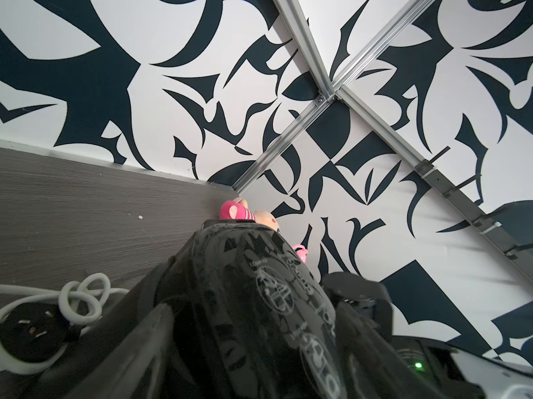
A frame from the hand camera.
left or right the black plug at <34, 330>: left
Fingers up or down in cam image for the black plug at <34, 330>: down
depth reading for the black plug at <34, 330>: 195 mm
